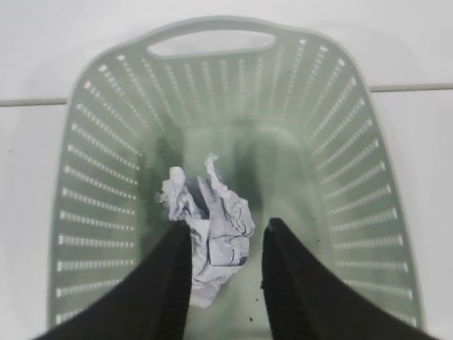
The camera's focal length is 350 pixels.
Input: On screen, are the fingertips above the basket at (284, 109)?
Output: No.
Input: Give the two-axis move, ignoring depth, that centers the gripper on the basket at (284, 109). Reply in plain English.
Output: 1.7 inches to the right and 0.2 inches up should do it.
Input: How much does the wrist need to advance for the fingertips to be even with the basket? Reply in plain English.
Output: 5.1 inches ahead.
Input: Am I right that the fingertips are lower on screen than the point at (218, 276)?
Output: No.
